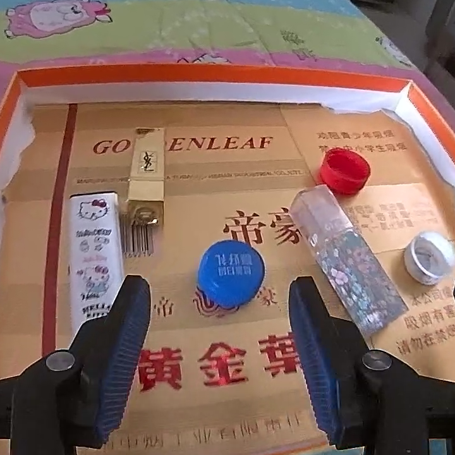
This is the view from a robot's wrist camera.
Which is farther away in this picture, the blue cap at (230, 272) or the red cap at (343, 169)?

red cap

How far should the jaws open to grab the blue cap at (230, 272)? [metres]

0.029

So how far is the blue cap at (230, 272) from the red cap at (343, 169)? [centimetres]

10.7

